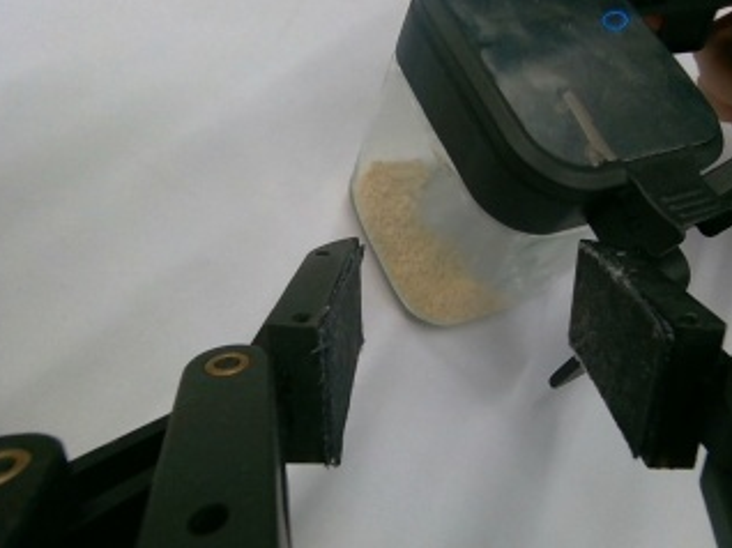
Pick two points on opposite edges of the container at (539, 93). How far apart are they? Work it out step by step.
Actual size ~ 10.4 cm
Edges: (367, 231), (636, 21)
Size in the image = sqrt((636 - 367)**2 + (231 - 21)**2) = 341 px
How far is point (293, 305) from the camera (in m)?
0.08
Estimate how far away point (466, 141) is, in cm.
11.9
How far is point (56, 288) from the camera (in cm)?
14.5
